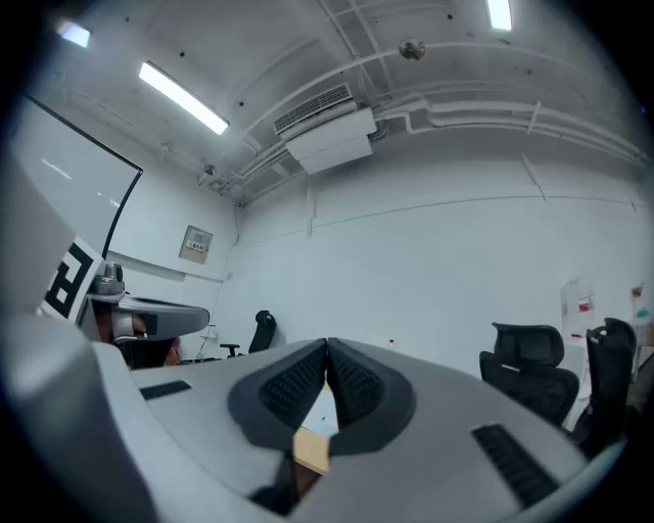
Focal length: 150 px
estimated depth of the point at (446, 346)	903 millimetres
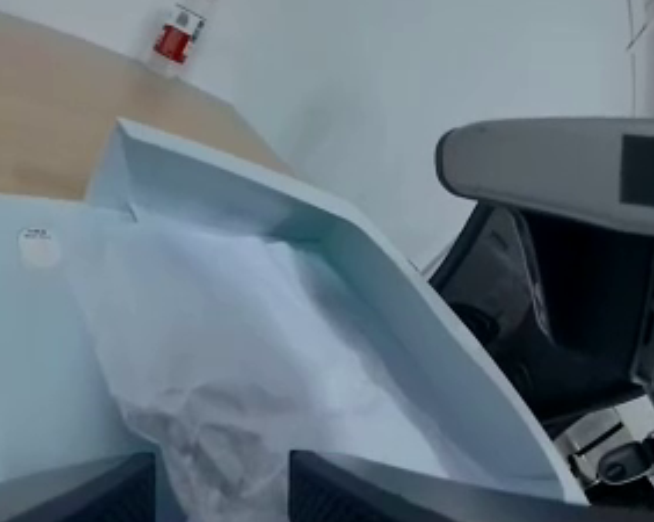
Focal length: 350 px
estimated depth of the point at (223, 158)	197 millimetres
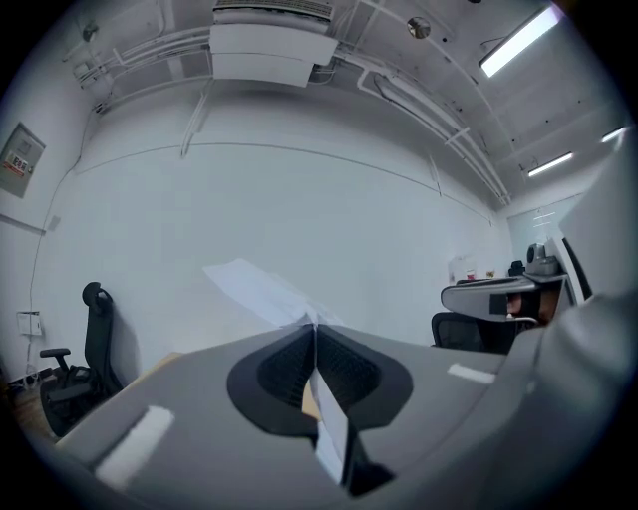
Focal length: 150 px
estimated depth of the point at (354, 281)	976 millimetres
